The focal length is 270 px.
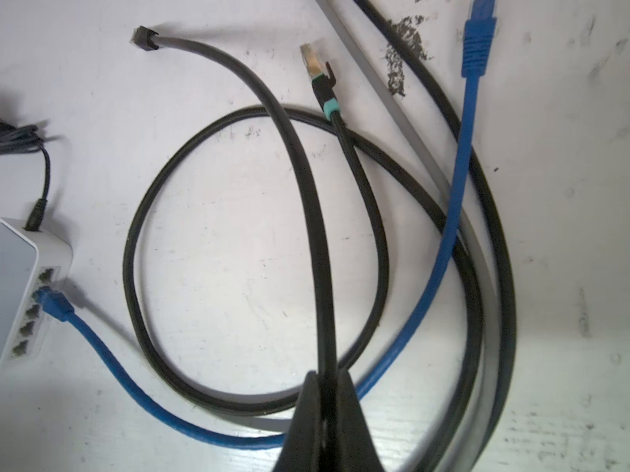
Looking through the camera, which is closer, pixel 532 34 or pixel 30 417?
pixel 532 34

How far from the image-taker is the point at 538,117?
5.05 inches

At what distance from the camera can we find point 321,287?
0.282 feet

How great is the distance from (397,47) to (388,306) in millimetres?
139

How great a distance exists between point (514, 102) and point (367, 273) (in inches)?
4.51

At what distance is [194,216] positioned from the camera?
7.70 inches

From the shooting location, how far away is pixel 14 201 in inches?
10.58

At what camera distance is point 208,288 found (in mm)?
187

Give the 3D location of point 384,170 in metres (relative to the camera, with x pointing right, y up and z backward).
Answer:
(0.041, 0.036, -0.152)

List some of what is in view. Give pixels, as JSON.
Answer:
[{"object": "black cable", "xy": [310, 205]}]

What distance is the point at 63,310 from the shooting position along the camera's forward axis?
0.21 m

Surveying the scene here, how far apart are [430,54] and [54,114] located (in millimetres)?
328

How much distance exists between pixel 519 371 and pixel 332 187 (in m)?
0.13

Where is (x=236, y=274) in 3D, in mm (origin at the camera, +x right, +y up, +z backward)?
(-52, -24, -181)

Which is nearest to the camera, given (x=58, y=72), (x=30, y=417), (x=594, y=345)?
(x=594, y=345)

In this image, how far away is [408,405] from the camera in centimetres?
14.0

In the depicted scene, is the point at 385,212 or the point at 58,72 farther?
the point at 58,72

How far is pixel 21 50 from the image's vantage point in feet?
0.93
